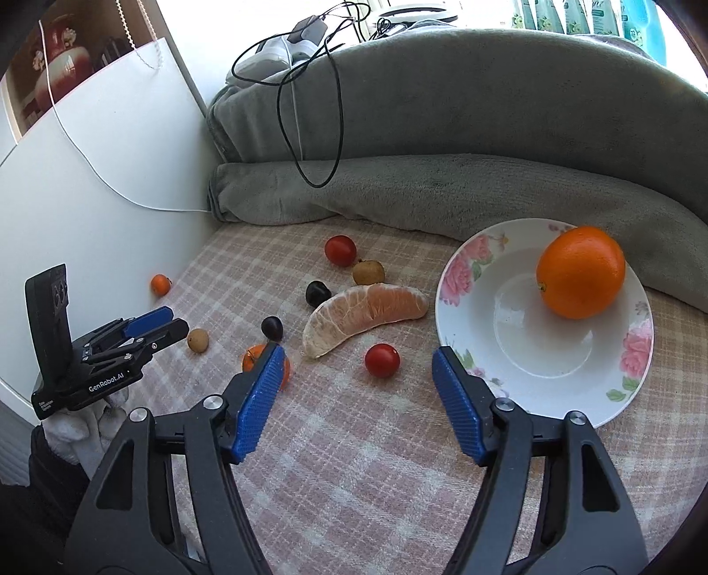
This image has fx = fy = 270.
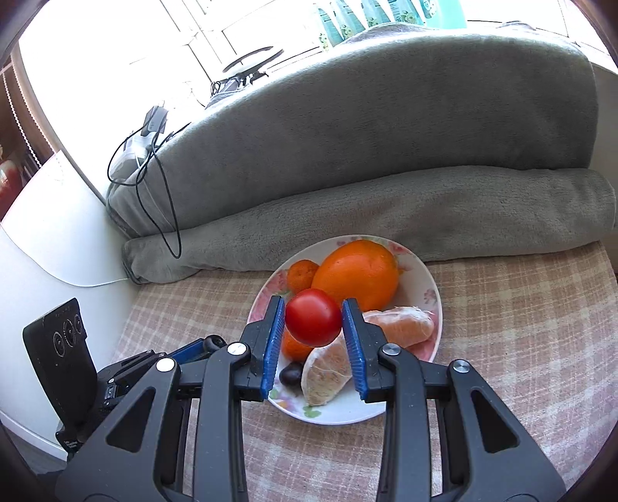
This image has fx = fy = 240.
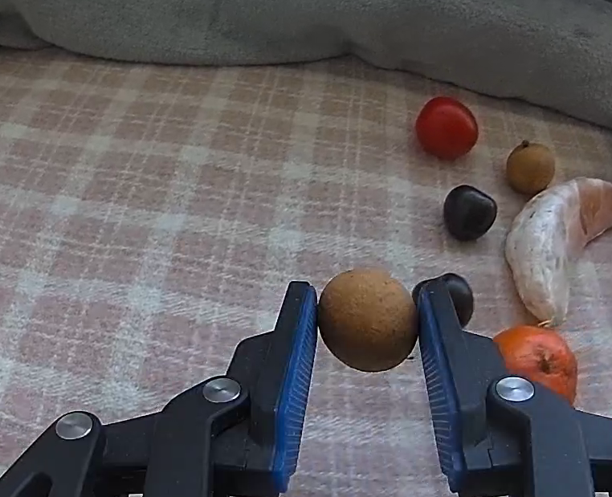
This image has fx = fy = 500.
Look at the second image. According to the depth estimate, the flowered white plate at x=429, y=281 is 17.3 cm from the camera.
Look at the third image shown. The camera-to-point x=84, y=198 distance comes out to 19.8 cm.
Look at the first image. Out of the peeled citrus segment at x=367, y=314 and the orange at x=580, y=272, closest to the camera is the orange.
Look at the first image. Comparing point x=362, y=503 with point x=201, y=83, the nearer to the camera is point x=362, y=503.
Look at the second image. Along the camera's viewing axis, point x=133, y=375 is 14.3 cm out.
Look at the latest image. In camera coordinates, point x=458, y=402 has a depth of 7.8 cm.
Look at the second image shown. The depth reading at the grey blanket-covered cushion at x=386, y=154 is 20.0 cm.
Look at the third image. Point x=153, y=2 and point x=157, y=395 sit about 20.3 cm from each other.
